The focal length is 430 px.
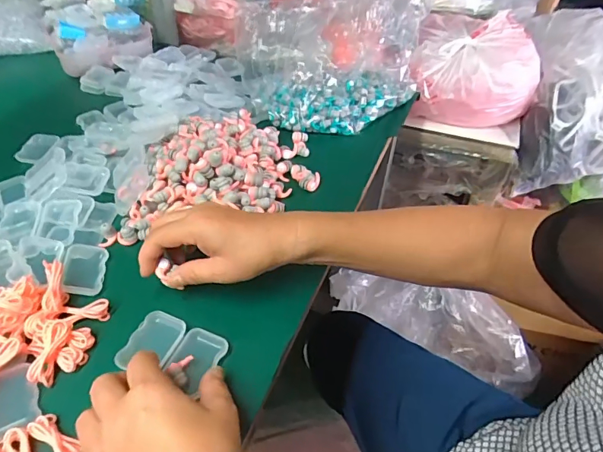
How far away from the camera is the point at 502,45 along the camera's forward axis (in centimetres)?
69.5

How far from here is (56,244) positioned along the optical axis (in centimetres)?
39.6

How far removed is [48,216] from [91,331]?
15.3 cm

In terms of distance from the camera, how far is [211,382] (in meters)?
0.288

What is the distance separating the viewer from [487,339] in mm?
873

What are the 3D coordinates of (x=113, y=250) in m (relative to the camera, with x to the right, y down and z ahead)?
(-0.191, 0.025, 0.425)

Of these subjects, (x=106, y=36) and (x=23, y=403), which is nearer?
(x=23, y=403)

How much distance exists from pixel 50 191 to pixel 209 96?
0.853 feet

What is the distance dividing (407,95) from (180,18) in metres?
0.471

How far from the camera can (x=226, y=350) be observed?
34.2 centimetres

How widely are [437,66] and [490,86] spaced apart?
8.7 cm

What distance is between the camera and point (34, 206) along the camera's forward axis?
1.412 ft

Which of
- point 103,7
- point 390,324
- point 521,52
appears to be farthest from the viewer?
point 390,324

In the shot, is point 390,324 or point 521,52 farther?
point 390,324

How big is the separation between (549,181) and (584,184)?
0.101m

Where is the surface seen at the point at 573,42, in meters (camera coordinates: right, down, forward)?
(0.455, -0.308, 0.755)

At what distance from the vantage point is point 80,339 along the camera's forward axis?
336 mm

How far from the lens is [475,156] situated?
756mm

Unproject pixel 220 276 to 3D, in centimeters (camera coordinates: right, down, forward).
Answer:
(-6.6, 4.0, 34.0)

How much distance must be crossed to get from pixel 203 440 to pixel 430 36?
0.734 m

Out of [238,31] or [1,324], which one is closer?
[1,324]

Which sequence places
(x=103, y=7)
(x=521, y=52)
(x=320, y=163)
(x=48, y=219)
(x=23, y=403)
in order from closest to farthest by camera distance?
(x=23, y=403)
(x=48, y=219)
(x=320, y=163)
(x=521, y=52)
(x=103, y=7)

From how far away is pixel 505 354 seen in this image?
87.7 centimetres
